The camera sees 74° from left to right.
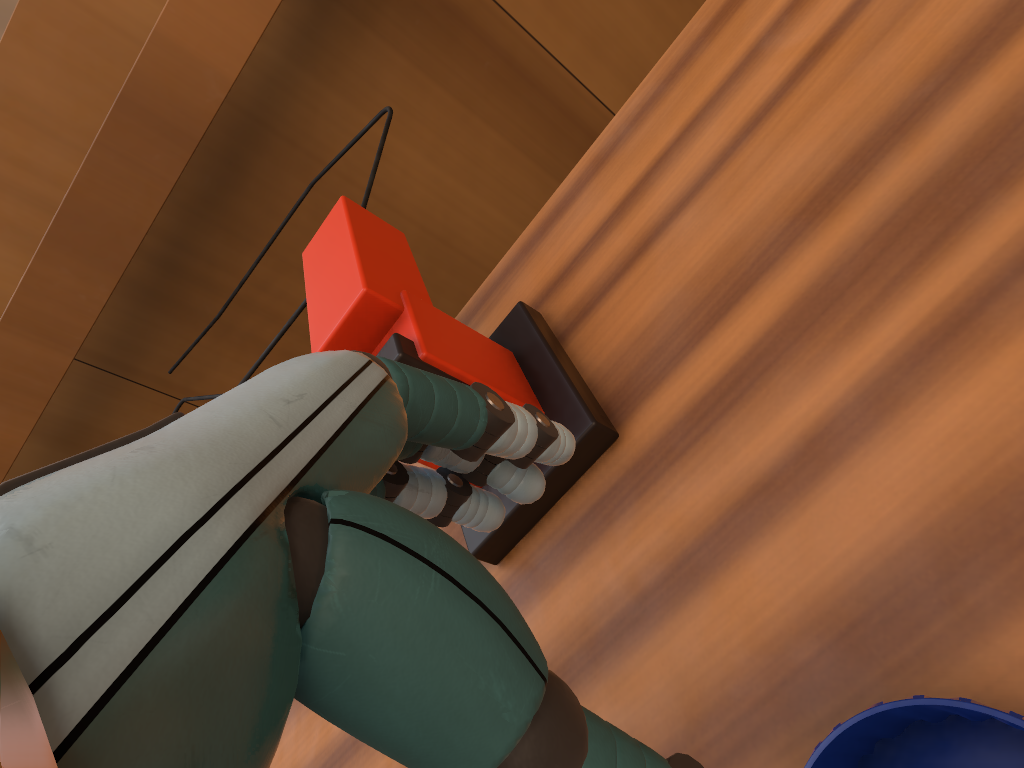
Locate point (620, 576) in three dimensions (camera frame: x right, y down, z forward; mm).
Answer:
(44, 78, 276)

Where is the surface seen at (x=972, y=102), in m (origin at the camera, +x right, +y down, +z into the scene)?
(0.165, -0.101, 0.244)

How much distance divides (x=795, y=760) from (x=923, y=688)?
0.141ft

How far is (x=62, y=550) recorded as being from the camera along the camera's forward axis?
0.193ft

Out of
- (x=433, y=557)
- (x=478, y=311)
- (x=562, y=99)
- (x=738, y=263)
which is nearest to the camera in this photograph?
(x=433, y=557)

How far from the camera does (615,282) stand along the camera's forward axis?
1.172 ft

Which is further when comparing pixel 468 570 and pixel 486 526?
pixel 486 526

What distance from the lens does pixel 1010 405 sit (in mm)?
196

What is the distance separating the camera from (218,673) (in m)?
0.061

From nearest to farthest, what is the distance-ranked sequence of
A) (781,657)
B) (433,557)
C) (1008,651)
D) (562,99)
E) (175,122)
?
(433,557), (1008,651), (781,657), (175,122), (562,99)

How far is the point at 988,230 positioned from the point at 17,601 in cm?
26.5

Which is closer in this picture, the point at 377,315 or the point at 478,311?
the point at 377,315

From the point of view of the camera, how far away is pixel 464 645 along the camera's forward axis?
3.11 inches

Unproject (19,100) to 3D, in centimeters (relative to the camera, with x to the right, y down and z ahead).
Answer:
(-69.6, -40.1, 96.4)

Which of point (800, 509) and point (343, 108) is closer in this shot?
point (800, 509)

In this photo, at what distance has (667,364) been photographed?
305mm

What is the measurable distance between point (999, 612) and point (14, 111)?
1.234 m

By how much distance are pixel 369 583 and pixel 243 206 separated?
46.54 inches

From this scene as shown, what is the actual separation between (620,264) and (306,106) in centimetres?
88.9

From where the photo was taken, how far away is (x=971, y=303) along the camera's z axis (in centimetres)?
21.6

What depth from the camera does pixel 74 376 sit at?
3.983 ft

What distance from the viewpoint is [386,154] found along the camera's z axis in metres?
1.148

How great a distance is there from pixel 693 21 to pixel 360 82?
799 millimetres
